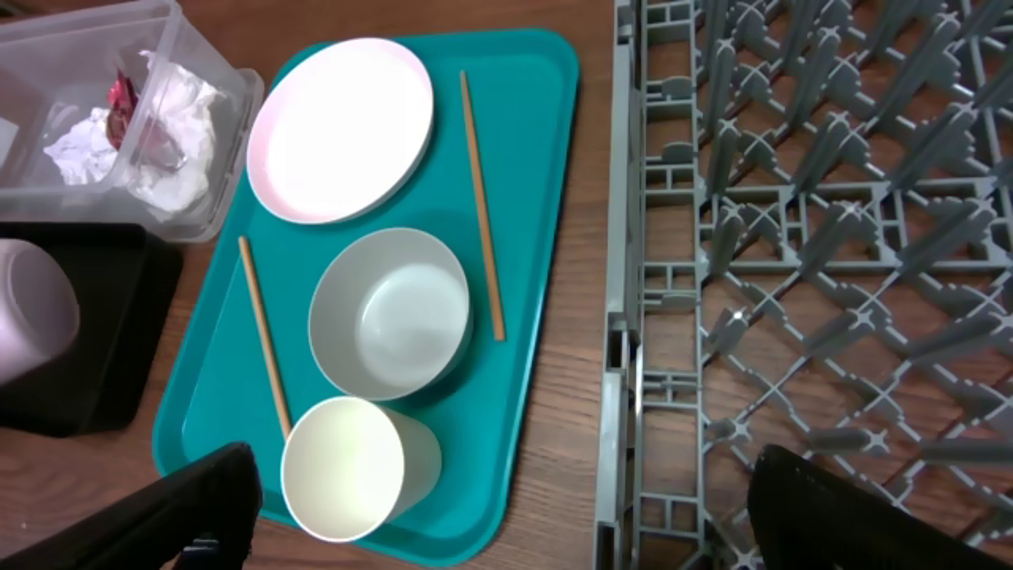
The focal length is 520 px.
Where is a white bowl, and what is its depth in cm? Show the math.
Location: (391, 301)
Opposite edges: (311, 314), (469, 314)
Apparent span = 469 - 311 = 158 px
Real span ≈ 11.3 cm
Distance from the camera = focal length × real span / apparent span = 520 × 11.3 / 158 = 37.2 cm
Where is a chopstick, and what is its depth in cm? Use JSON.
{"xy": [466, 94], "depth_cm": 44.2}
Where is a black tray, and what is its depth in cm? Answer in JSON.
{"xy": [75, 396], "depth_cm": 46.9}
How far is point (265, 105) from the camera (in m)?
0.49
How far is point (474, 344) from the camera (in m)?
0.38
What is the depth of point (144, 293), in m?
0.45
